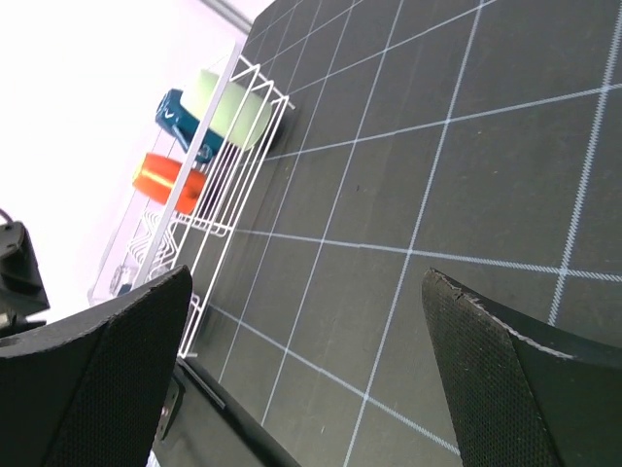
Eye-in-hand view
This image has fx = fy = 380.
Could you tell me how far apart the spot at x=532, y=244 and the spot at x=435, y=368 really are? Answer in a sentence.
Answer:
The spot at x=532, y=244 and the spot at x=435, y=368 are 0.093 meters apart.
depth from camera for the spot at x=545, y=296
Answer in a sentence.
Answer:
The spot at x=545, y=296 appears at a camera distance of 0.200 meters.
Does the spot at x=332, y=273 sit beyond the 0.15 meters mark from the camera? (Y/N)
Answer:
Y
